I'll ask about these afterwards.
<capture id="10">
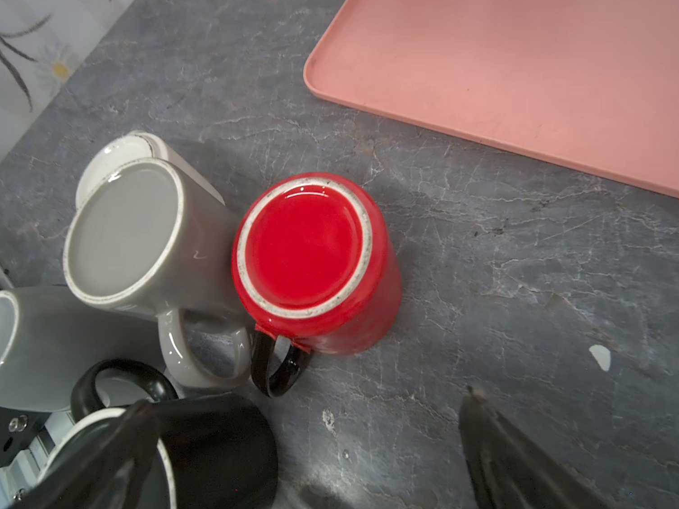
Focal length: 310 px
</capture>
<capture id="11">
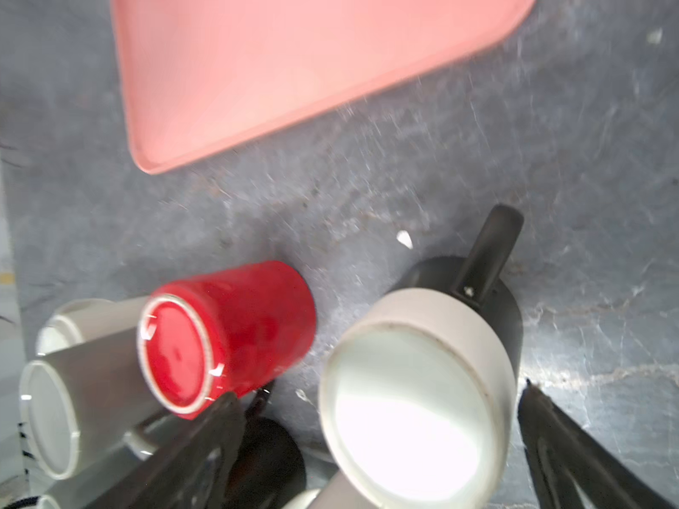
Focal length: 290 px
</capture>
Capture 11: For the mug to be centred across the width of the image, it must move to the right.
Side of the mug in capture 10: left.
